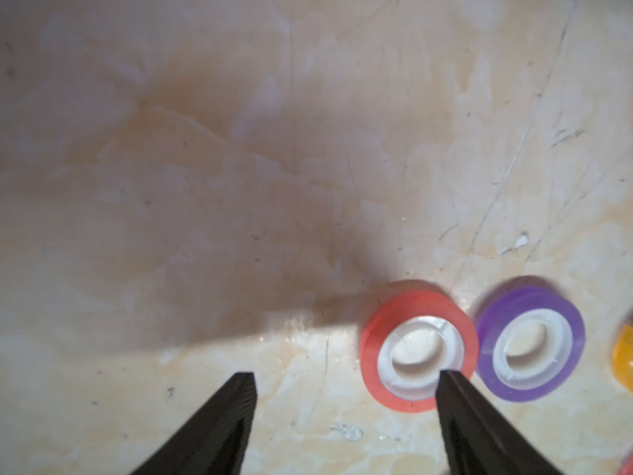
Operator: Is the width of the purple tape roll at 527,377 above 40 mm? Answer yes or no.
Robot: Yes.
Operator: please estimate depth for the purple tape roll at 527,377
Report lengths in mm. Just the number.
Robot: 131
